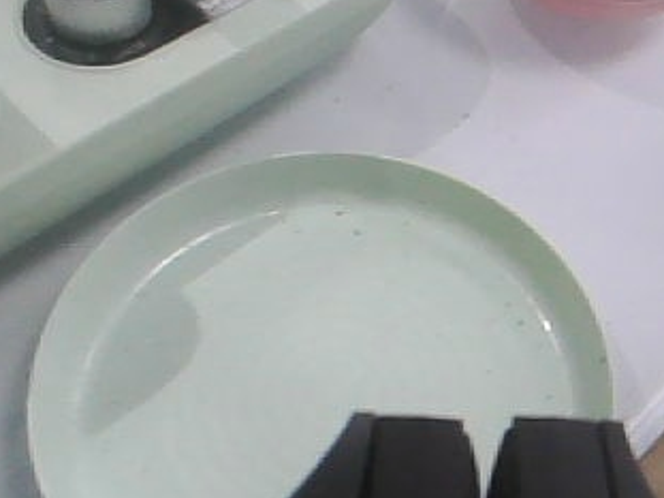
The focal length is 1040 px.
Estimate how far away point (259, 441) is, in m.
0.34
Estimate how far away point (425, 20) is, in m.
0.48
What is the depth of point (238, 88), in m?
0.38
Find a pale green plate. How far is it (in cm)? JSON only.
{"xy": [289, 296], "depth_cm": 37.6}
